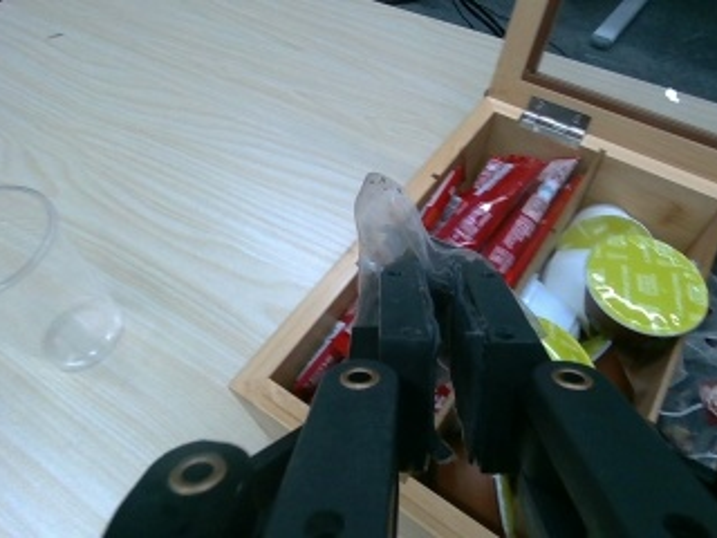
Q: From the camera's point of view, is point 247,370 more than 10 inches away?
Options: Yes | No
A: No
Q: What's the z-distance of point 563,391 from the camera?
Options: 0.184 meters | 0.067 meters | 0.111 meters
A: 0.067 meters
